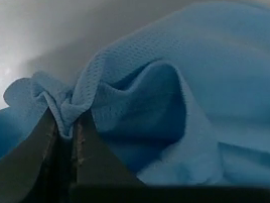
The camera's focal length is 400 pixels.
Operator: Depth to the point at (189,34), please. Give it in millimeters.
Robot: Around 234 mm.
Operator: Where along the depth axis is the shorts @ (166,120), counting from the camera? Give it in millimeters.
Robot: Around 226 mm.
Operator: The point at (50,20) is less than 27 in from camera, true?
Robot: Yes.
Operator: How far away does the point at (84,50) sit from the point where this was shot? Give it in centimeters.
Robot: Around 28.1 cm.
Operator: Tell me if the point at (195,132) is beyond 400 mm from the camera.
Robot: No.
